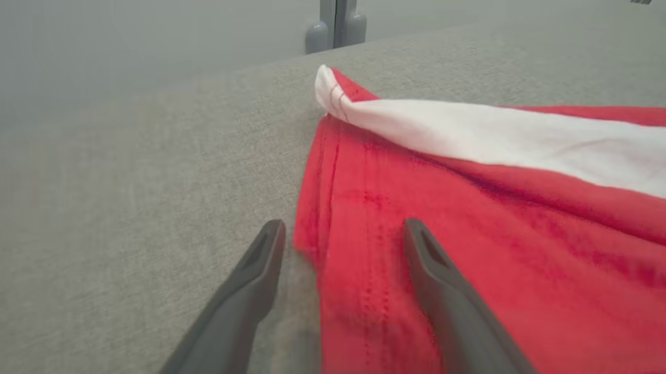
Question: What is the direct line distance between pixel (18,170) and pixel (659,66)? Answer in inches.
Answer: Roughly 18.5in

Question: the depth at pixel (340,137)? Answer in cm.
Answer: Roughly 13.6cm

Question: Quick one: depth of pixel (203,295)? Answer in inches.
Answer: Roughly 4.0in

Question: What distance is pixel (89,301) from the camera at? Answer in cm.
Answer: Roughly 9.9cm

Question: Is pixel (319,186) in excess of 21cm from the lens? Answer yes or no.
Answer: No

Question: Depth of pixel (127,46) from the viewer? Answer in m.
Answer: Roughly 0.395m

